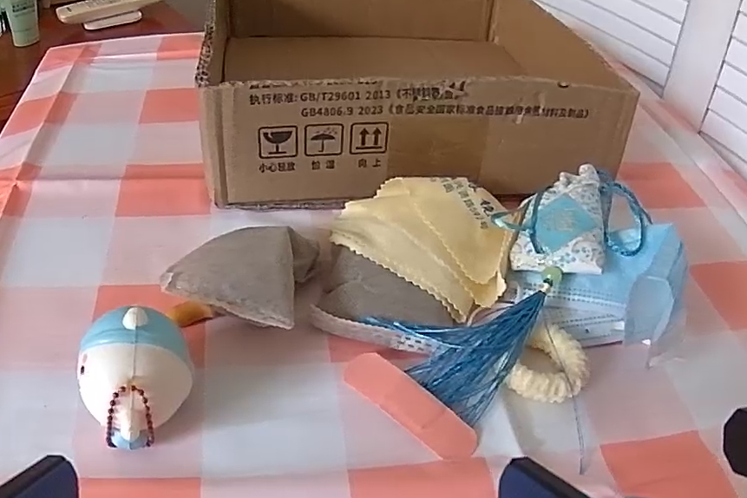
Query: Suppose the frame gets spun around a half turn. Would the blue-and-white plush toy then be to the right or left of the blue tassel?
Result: Right
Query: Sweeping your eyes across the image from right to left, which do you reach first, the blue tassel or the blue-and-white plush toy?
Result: The blue tassel
